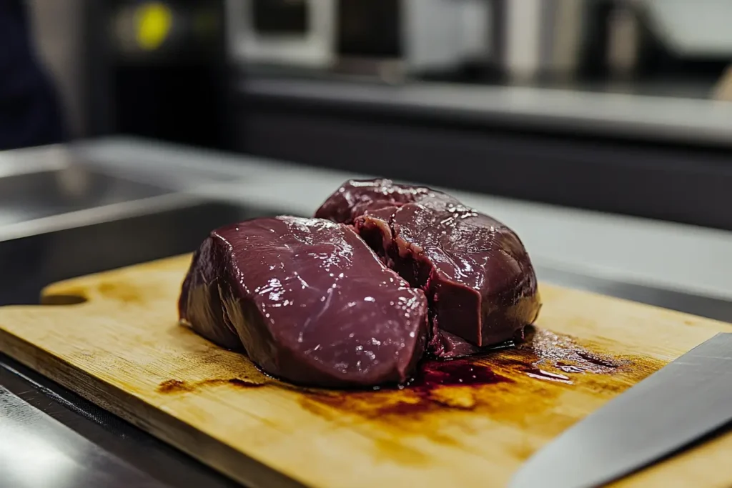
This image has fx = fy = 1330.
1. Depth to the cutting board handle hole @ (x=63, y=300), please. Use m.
It's roughly 0.754m from the lens.
